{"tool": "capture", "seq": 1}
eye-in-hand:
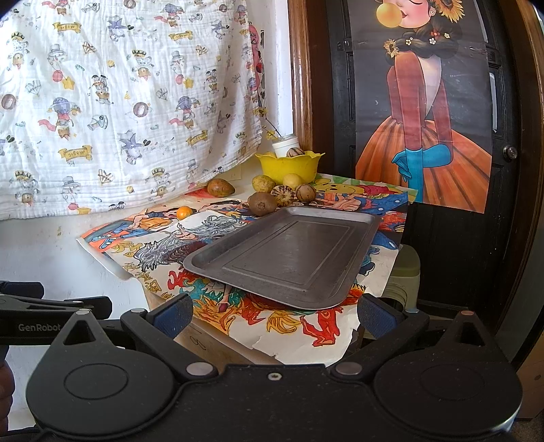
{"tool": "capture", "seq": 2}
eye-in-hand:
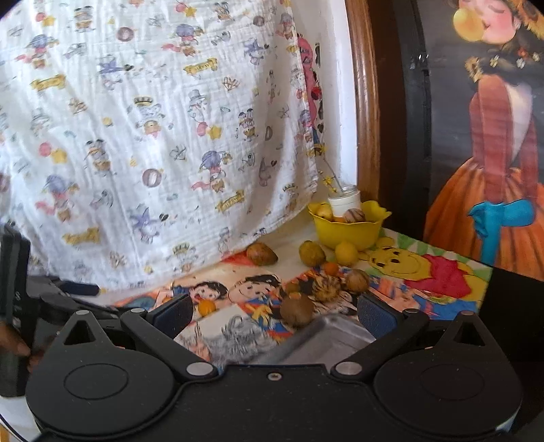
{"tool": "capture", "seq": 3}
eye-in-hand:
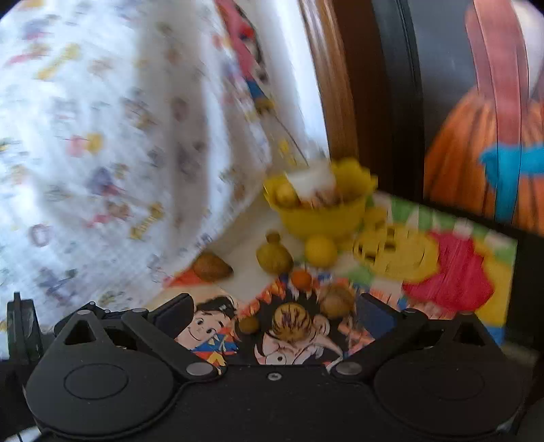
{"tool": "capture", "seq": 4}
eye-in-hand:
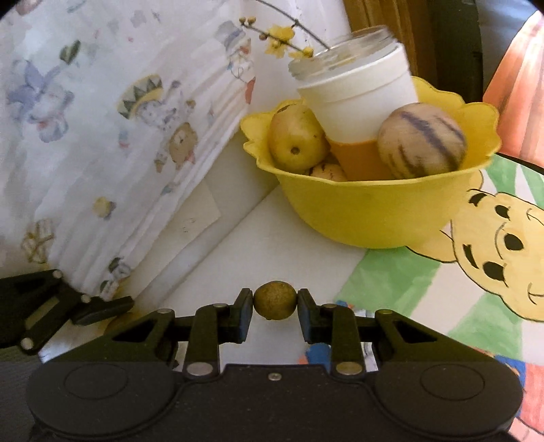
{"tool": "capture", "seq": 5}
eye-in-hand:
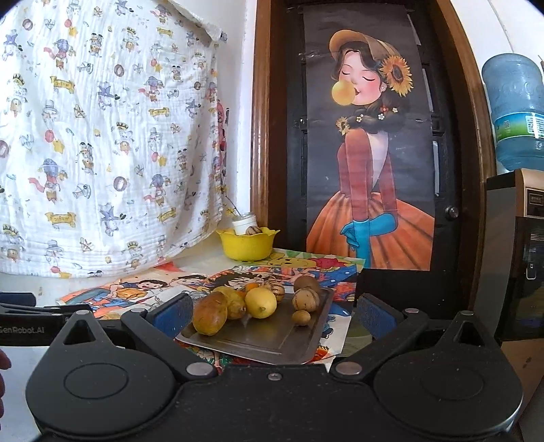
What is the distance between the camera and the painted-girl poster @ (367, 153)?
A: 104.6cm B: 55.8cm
A: 104.6cm
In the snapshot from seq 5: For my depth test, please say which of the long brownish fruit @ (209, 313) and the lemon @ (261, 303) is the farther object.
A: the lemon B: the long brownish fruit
A: the lemon
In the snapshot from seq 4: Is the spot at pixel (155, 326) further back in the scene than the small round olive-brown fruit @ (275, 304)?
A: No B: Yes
A: No
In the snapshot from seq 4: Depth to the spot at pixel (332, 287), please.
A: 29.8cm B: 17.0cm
B: 17.0cm
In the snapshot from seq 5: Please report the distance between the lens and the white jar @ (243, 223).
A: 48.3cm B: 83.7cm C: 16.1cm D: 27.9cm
B: 83.7cm
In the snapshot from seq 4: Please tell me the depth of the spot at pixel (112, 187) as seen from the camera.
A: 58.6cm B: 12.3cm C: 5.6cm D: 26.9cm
B: 12.3cm
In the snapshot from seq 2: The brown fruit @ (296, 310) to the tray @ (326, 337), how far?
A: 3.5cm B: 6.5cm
B: 6.5cm
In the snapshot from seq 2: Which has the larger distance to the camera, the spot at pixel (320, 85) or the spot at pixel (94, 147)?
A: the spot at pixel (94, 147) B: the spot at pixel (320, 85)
B: the spot at pixel (320, 85)
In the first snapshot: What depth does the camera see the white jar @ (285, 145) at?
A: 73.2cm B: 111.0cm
A: 73.2cm
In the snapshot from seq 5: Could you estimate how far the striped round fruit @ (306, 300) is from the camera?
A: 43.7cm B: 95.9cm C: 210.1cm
A: 43.7cm
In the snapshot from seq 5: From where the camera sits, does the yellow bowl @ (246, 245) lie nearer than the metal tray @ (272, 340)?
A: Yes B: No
B: No
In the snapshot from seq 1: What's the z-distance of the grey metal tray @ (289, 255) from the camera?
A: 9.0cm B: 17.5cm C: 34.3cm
C: 34.3cm
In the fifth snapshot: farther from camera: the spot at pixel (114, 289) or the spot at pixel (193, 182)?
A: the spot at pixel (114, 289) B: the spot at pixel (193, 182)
B: the spot at pixel (193, 182)
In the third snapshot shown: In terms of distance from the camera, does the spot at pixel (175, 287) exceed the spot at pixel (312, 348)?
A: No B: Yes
B: Yes
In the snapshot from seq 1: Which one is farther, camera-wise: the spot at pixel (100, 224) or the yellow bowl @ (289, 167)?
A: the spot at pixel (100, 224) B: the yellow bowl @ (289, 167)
B: the yellow bowl @ (289, 167)
